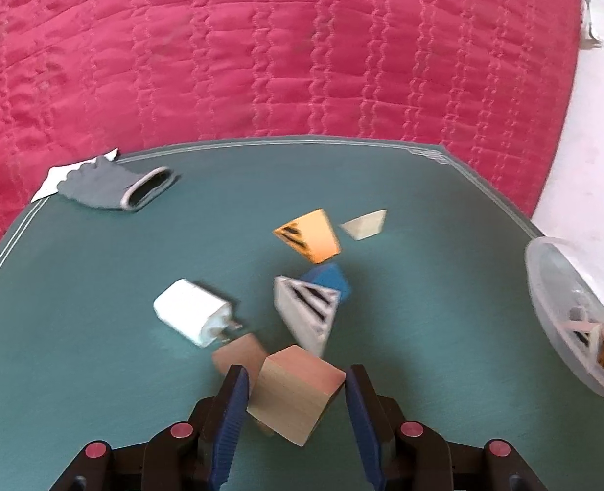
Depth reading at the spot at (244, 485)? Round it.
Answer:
about 0.11 m
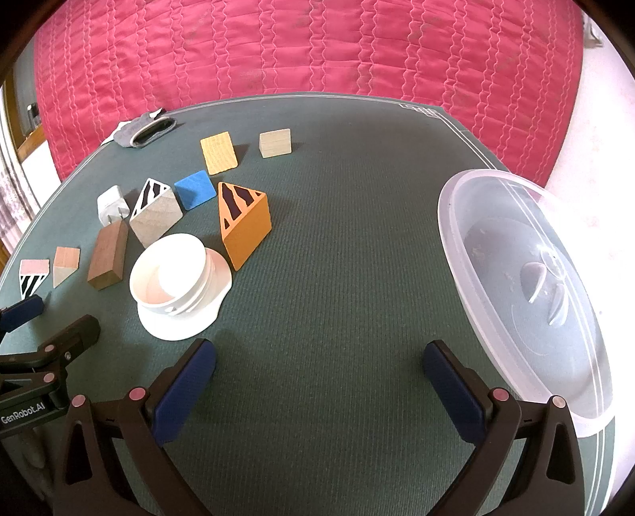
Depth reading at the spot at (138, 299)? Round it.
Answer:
about 0.10 m
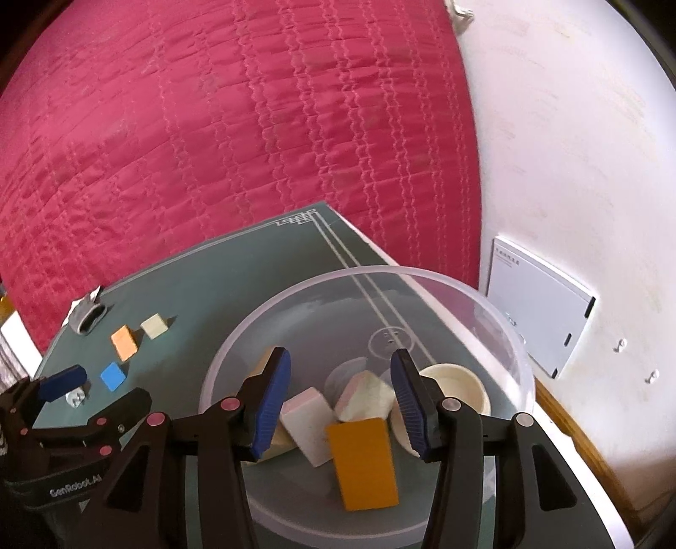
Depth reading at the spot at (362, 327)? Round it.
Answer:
about 0.23 m
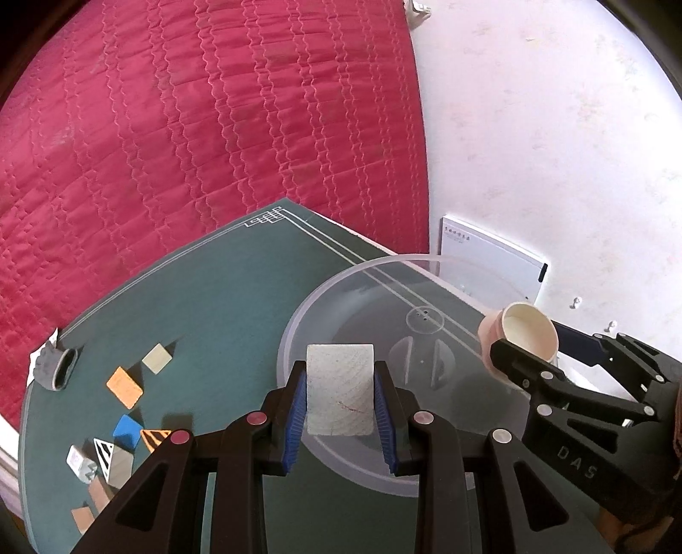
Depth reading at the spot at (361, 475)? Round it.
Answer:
about 0.12 m
